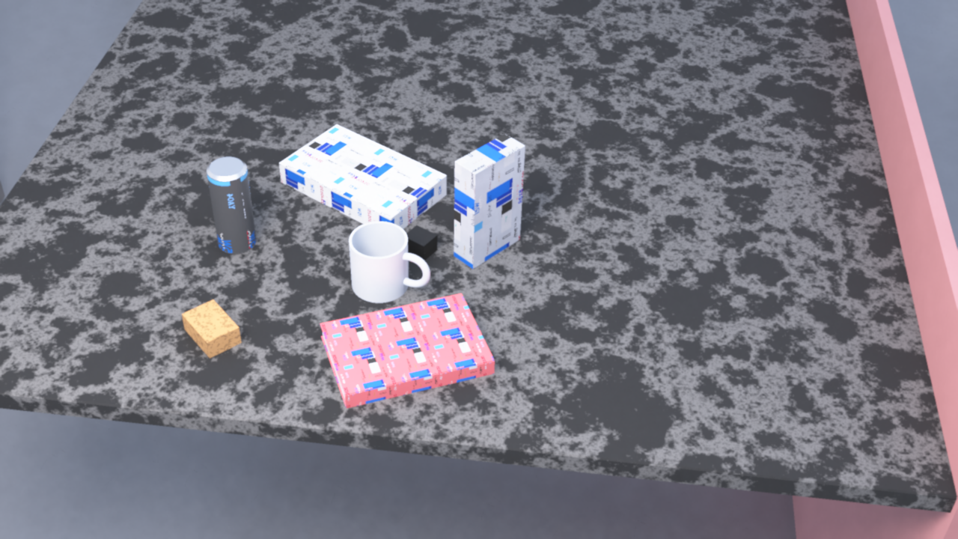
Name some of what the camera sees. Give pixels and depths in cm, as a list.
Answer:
- mug [382, 271]: 156.1 cm

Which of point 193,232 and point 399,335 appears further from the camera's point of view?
point 193,232

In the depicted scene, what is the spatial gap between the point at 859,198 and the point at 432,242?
2.138 feet

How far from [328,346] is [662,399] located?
42.1cm

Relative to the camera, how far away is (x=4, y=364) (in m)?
1.496

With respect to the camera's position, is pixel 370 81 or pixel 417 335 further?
pixel 370 81

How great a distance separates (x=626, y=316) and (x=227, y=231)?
0.552 meters

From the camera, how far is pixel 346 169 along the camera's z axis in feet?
5.766

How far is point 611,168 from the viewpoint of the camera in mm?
1836

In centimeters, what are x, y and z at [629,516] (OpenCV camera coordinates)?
(28.4, 46.7, 226.3)

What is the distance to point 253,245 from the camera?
1.670m

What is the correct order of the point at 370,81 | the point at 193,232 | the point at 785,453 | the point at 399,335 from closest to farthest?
the point at 785,453, the point at 399,335, the point at 193,232, the point at 370,81

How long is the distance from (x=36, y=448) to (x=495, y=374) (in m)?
1.256

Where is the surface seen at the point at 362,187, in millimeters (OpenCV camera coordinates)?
(-168, -118, 1726)

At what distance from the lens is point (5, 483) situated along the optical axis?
228.9 cm

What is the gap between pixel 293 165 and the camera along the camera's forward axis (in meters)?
1.762

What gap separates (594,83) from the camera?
2.019m

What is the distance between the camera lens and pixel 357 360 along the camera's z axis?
4.862 ft
